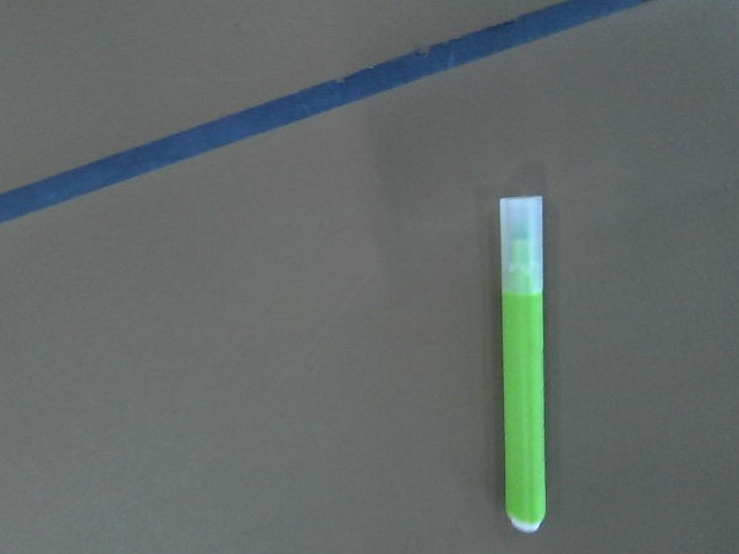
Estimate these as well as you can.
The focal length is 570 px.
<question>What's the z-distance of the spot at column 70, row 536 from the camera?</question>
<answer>0.234 m.</answer>
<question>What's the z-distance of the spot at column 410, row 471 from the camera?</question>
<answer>0.240 m.</answer>
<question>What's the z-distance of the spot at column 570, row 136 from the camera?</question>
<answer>0.223 m.</answer>
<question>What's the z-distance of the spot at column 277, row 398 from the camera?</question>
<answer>0.231 m.</answer>
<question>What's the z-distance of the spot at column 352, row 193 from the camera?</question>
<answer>0.220 m.</answer>
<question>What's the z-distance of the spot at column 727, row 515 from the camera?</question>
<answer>0.249 m.</answer>
